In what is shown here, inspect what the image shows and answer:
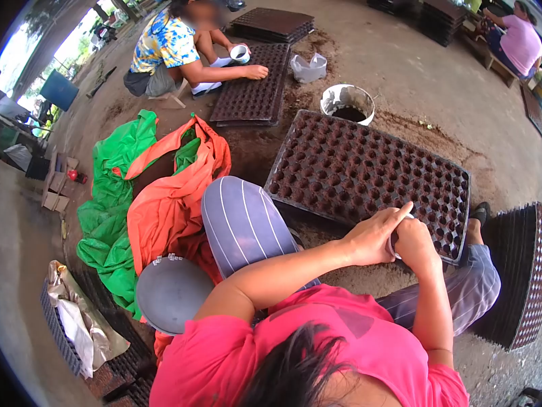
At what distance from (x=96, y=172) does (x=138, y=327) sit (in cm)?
104.3

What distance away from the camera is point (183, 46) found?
651 mm

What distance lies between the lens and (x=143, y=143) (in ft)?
3.535

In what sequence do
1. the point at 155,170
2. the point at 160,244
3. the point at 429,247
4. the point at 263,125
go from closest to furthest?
the point at 429,247, the point at 160,244, the point at 263,125, the point at 155,170

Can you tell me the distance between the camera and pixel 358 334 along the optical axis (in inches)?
8.12

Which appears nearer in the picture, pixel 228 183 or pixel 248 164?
pixel 228 183

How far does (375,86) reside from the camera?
35.35 inches

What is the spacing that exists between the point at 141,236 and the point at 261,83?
87.3 cm

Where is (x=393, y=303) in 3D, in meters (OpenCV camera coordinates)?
(0.295, 0.247, 0.404)

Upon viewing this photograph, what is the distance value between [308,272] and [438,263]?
0.781 ft

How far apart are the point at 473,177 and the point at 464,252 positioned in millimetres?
577

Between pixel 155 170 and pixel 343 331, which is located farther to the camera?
pixel 155 170

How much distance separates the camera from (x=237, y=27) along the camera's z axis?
1.342 meters

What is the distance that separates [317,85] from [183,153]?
77.0 cm

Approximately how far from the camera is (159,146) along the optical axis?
3.415ft

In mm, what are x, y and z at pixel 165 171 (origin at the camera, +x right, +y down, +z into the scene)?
(-588, -176, 1044)

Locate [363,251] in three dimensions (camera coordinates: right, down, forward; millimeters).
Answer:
(162, 85, 336)

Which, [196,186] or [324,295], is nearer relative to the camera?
[324,295]

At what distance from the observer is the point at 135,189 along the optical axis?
1086mm

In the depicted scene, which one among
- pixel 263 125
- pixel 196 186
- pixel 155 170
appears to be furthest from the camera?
pixel 155 170

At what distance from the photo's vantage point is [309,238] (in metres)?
0.791

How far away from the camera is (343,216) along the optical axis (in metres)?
0.476

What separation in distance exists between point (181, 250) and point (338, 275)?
624 mm
